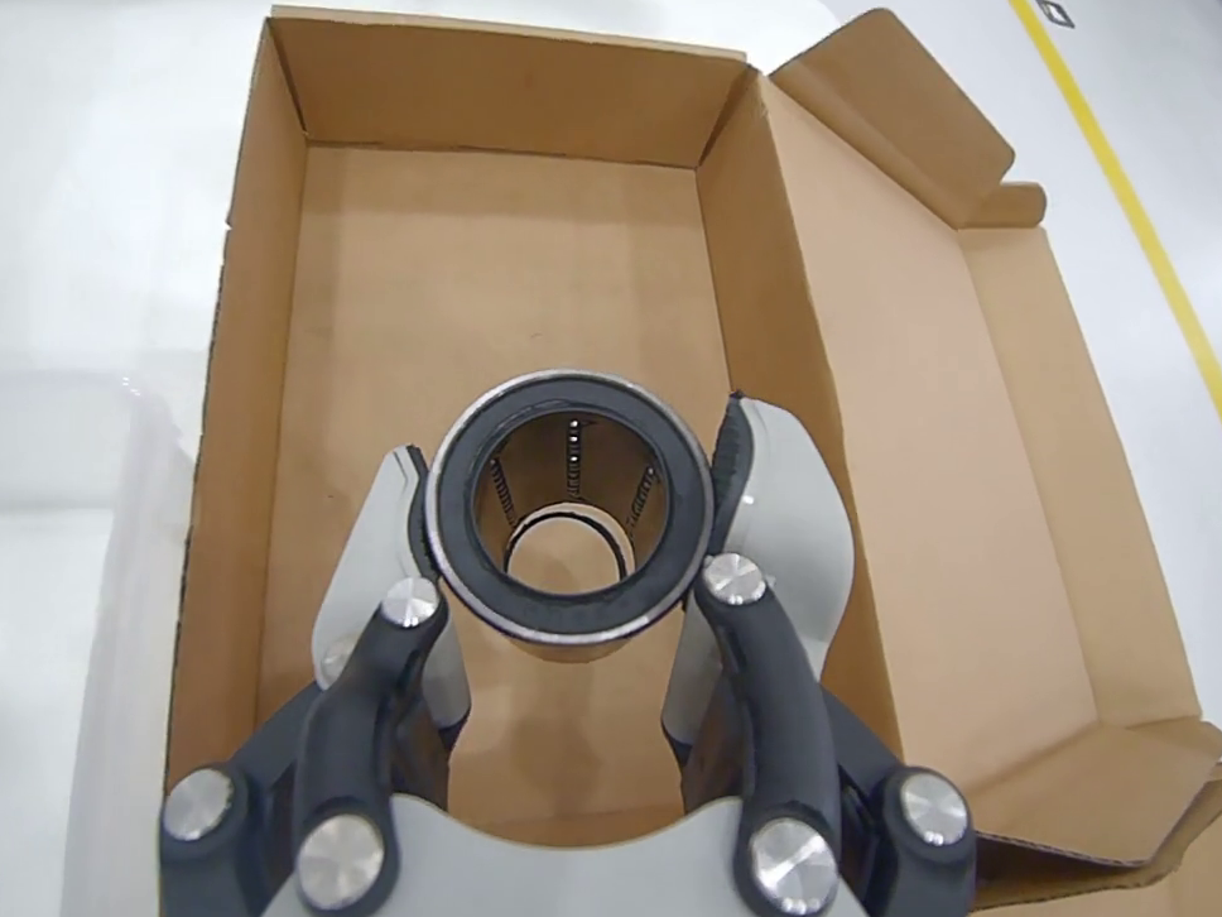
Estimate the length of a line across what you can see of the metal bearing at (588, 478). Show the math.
Real size ≈ 5.1 cm
Opposite edges: (494, 629), (644, 391)
Size in the image = √((644 - 494)² + (629 - 391)²) = 281 px
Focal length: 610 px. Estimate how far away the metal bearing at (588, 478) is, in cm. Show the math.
Depth = focal length · real size / size in the image = 610 · 5.1 / 281 = 11.1 cm
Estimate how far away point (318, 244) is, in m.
0.279
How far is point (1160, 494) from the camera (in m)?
1.158
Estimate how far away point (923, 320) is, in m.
0.299
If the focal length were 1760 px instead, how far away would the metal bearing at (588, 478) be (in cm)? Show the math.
Depth = focal length · real size / size in the image = 1760 · 5.1 / 281 = 31.9 cm
